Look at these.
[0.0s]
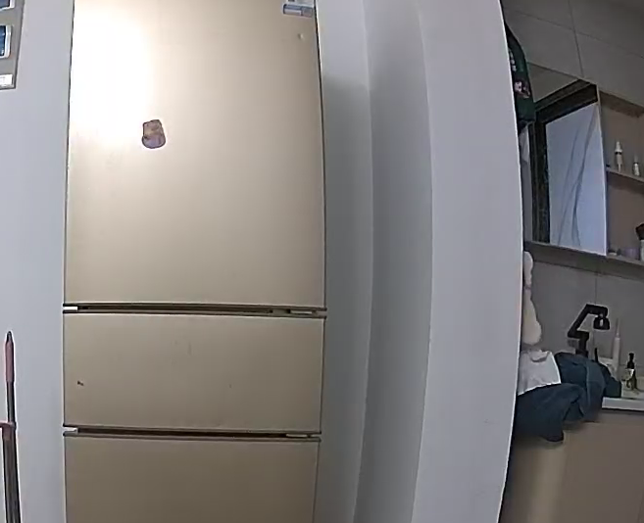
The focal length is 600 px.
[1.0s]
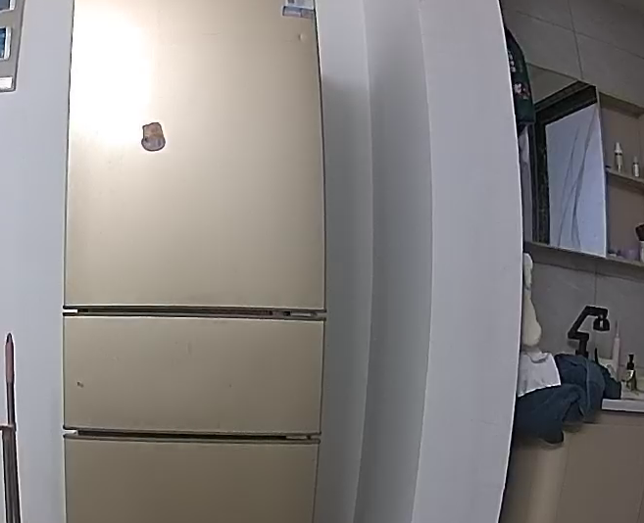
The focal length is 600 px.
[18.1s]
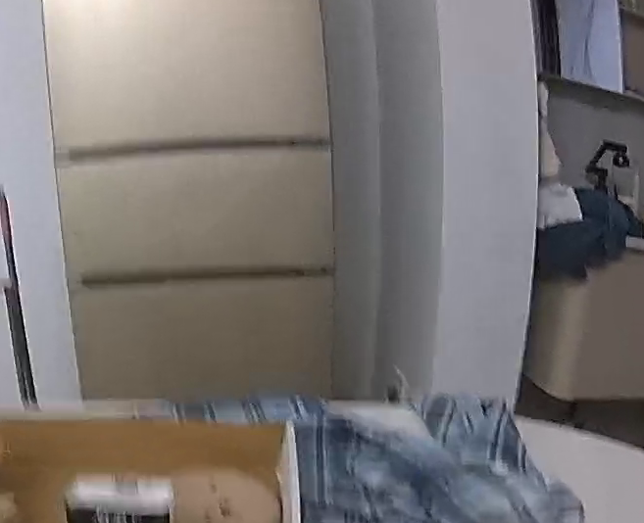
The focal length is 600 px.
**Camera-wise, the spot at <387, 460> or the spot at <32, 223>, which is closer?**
spot at <387, 460>

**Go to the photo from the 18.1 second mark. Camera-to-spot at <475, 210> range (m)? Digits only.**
1.31

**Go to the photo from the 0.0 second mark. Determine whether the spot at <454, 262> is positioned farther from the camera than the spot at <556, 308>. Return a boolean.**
False

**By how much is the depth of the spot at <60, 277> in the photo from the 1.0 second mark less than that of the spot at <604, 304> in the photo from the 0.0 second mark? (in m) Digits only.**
0.33

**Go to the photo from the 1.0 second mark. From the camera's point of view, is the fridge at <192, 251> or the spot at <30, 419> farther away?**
spot at <30, 419>

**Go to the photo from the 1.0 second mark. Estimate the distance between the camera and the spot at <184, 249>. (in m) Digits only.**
1.17

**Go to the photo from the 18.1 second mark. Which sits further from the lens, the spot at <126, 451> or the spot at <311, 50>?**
spot at <311, 50>

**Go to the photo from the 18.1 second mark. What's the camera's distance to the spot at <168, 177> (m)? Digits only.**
1.10

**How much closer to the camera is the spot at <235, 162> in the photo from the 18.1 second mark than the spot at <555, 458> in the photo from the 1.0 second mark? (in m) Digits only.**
0.24

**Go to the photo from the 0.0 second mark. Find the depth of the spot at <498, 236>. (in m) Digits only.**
1.40

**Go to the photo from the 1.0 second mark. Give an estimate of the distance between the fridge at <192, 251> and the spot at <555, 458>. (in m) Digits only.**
0.98

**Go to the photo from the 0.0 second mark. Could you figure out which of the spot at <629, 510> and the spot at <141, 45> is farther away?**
spot at <629, 510>

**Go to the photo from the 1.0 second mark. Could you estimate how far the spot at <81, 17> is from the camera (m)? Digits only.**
1.18

